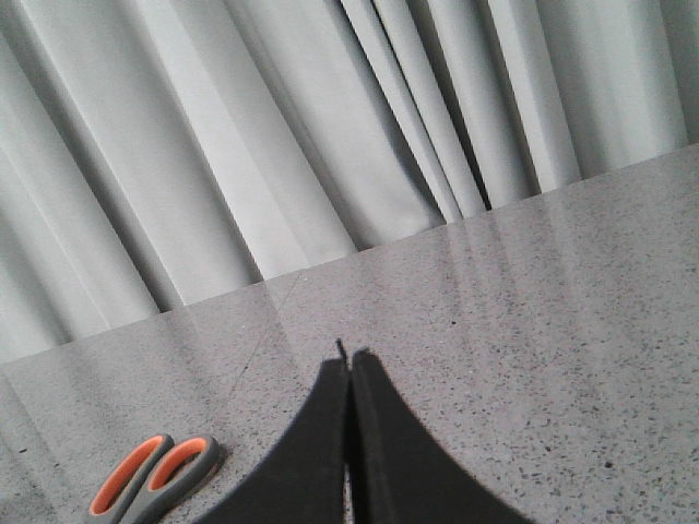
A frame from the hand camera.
the scissors near (161, 472) side relative to gripper (left/right): left
forward end effector travel left to the scissors near (161, 472) (mm): 167
the scissors near (161, 472) offset above or below gripper aim (wrist camera) (mm; count down as positive): 174
